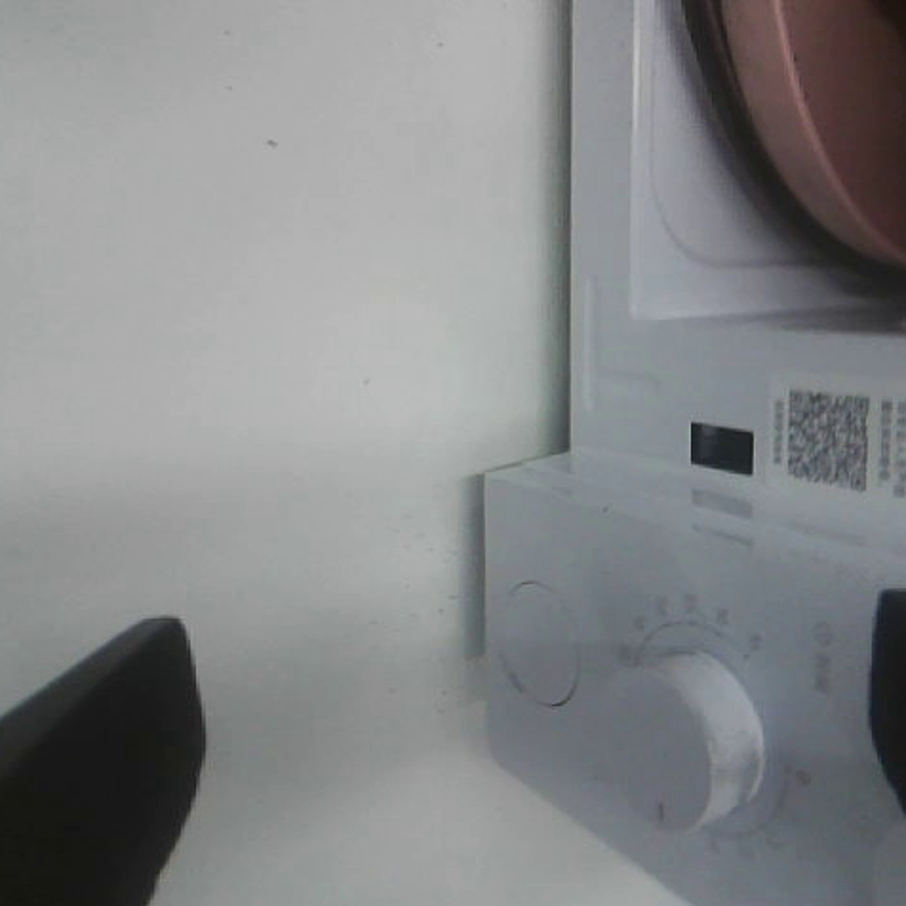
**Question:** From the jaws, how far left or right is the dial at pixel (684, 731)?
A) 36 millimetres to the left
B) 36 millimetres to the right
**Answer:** B

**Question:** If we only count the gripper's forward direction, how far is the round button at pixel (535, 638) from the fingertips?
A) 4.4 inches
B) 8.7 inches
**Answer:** A

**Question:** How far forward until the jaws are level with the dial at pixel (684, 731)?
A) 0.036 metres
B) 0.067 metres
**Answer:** B

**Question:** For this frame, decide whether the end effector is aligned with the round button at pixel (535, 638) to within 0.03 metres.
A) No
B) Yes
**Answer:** A

